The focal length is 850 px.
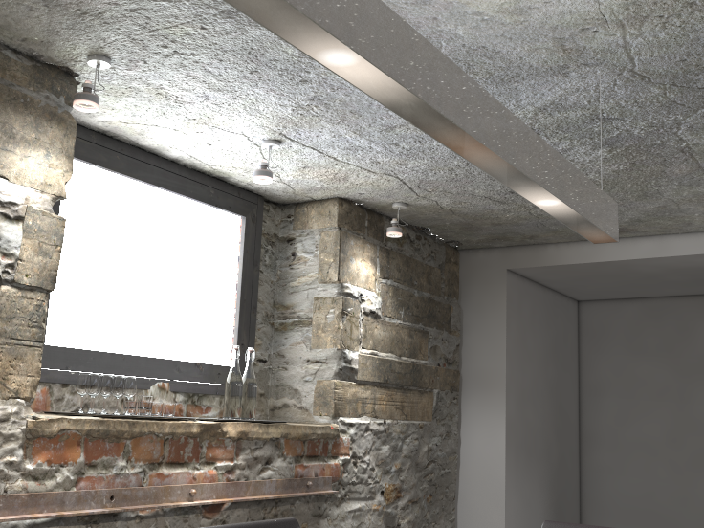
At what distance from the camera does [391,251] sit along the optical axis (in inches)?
175

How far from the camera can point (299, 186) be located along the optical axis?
391 cm

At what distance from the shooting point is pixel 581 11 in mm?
2174

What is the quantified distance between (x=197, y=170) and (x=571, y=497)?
3571 mm

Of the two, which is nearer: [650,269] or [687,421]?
[650,269]

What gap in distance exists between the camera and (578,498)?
5.89 meters

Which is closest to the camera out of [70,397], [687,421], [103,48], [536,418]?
[103,48]

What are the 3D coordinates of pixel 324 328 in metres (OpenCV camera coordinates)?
(-0.13, 0.31, 4.02)

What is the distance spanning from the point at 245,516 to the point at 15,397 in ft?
3.80

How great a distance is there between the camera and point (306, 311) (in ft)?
13.4

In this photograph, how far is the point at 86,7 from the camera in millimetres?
2243

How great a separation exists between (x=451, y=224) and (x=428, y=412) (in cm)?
104

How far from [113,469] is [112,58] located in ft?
4.28

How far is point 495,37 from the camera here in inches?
91.9

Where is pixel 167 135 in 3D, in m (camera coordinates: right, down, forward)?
(-0.71, -0.50, 3.27)

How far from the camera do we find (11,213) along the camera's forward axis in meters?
2.48

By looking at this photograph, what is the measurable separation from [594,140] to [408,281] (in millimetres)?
1654

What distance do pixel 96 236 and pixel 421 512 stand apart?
233 cm

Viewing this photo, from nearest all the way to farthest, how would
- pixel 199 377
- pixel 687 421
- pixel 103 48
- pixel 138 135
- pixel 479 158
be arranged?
pixel 479 158
pixel 103 48
pixel 138 135
pixel 199 377
pixel 687 421

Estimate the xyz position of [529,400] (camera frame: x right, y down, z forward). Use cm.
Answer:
(108, 83, 522)

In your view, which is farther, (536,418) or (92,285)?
(536,418)

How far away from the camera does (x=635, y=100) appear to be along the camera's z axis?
275cm

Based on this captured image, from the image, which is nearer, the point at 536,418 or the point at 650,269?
the point at 650,269
